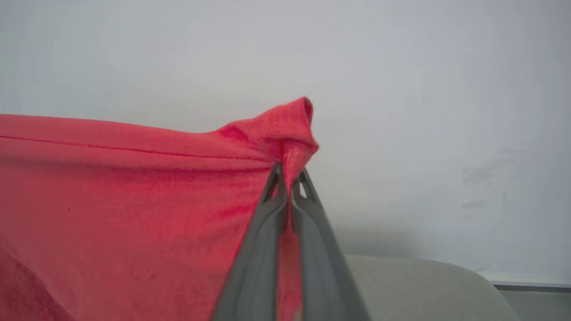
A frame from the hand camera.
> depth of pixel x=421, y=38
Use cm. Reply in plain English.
Pixel x=421, y=38 appears at a camera distance of 31.5 cm.
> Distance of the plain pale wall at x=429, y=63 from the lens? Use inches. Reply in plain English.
Seen from the camera, the plain pale wall at x=429, y=63 lies at a depth of 13.2 in.
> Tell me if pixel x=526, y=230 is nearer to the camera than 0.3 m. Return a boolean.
false
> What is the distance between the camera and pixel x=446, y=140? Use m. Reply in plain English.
Measured from the camera, pixel x=446, y=140 is 0.407 m away.
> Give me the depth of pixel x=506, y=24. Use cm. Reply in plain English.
In this image, the depth of pixel x=506, y=24 is roughly 29.2 cm.
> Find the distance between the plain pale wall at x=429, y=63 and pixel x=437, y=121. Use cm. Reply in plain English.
The plain pale wall at x=429, y=63 and pixel x=437, y=121 sit about 10.8 cm from each other.
